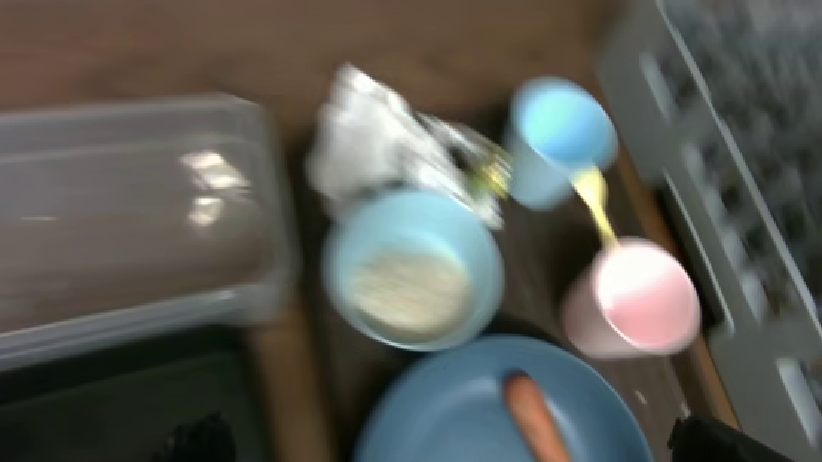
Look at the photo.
Input: How far does the bowl at (x=411, y=222) lie from the point of view of this shot? Report lengths in meters. Leave out the unit.
Output: 0.377
Input: How far away along the pointing direction is the cup at (x=559, y=135) from the gripper fingertips? Report lengths in meters. Leave out the unit.
Output: 0.345
Input: How far must I translate sideways so my jaws align with the cup at (x=559, y=135)? Report lengths in meters.
Output: 0.091 right
Input: Does the end effector need a leftward or rightward shift to align with the bowl at (x=411, y=222)?
Output: left
